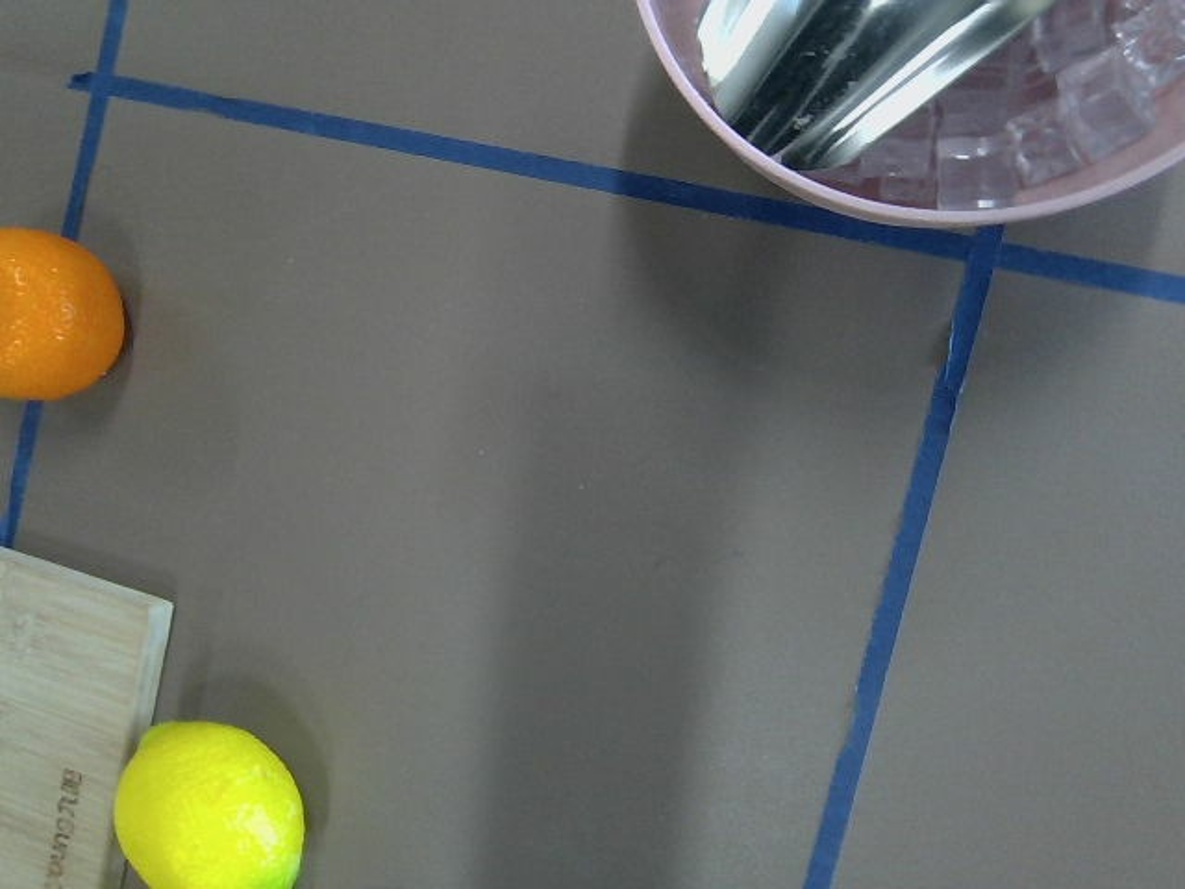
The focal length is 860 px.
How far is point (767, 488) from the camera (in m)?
0.350
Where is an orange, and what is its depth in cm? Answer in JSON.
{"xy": [60, 295], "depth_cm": 36.4}
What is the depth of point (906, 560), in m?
0.340
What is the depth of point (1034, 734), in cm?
33.2
